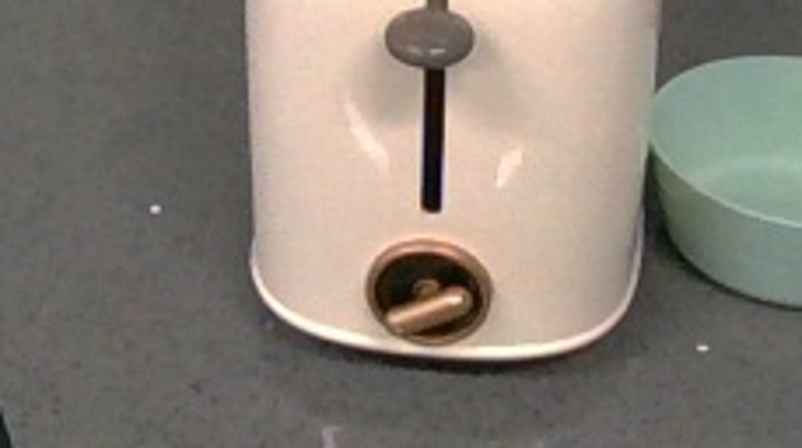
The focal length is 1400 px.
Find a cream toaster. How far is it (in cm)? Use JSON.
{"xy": [450, 22], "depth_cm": 37.6}
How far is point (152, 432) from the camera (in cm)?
44.3
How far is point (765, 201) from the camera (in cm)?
55.5
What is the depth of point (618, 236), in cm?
44.9
